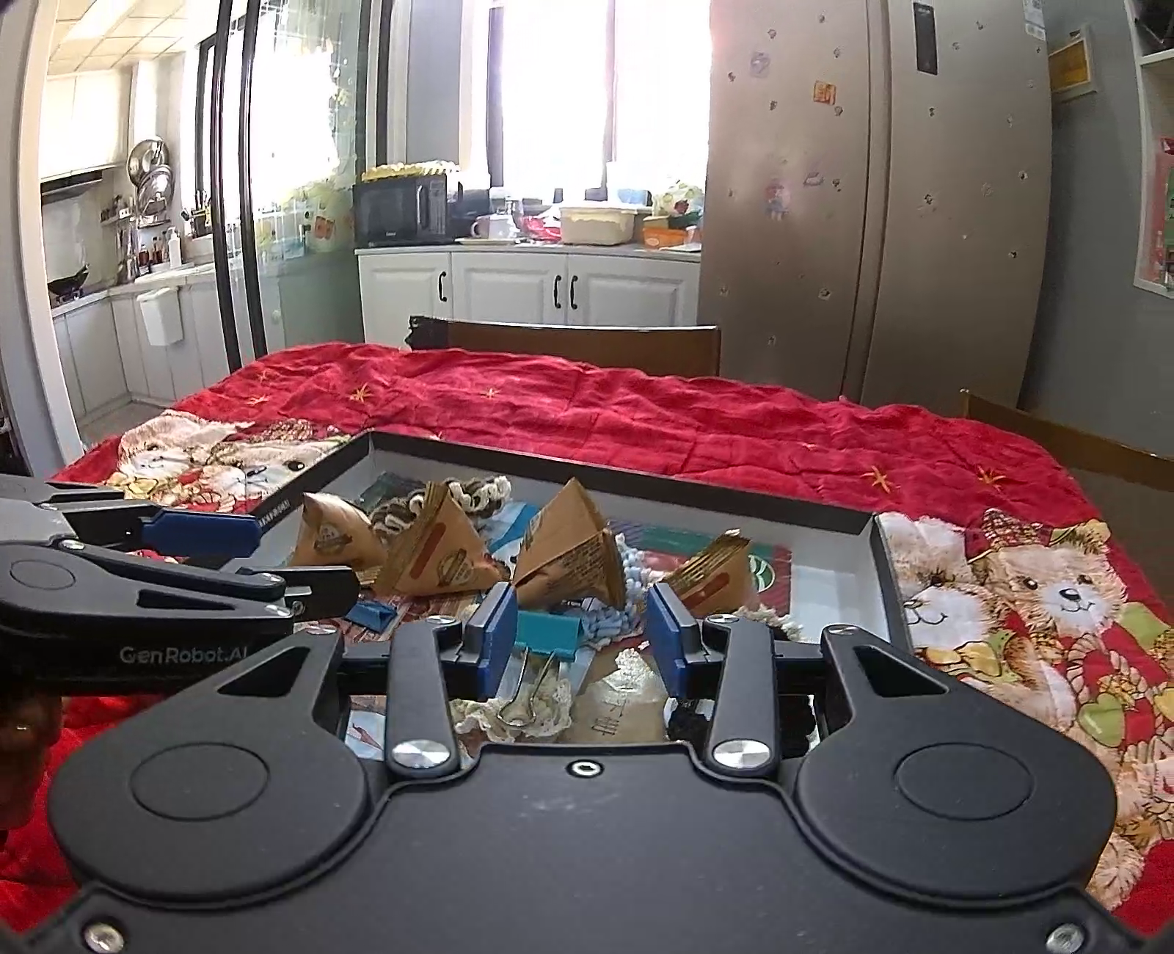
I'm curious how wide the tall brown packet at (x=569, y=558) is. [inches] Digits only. 1.5
